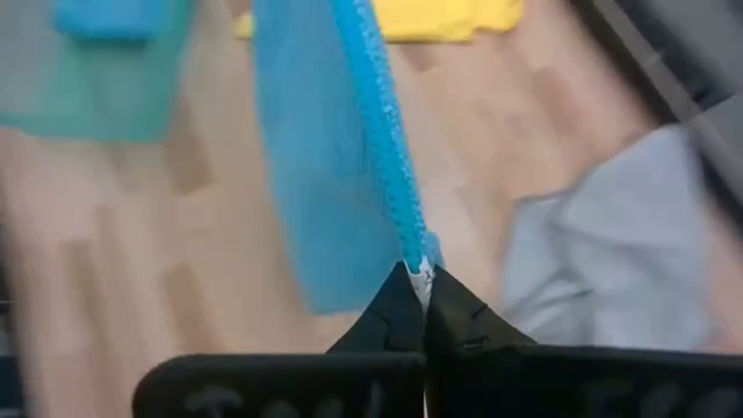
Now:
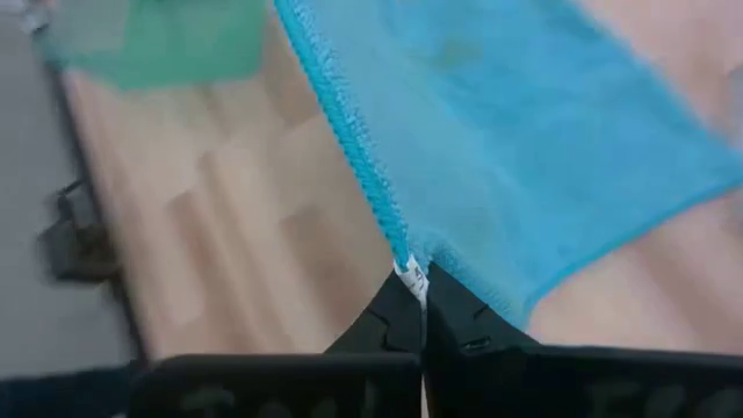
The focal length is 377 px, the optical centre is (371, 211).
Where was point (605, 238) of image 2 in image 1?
hidden
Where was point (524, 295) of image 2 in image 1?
hidden
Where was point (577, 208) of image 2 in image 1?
hidden
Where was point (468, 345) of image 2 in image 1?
on the gripper
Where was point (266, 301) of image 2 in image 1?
[138, 341]
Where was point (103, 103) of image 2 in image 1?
[15, 145]
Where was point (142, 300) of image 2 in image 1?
[28, 330]
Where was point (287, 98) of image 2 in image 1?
[182, 167]
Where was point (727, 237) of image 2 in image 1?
hidden
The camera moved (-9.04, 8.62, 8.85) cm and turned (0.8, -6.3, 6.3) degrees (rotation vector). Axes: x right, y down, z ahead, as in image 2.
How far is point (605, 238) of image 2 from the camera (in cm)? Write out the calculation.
Same point in image 1: hidden, so can't triangulate
Estimated depth: about 28.5 cm
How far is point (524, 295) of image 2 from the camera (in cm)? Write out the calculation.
Same point in image 1: hidden, so can't triangulate
Estimated depth: about 28.3 cm
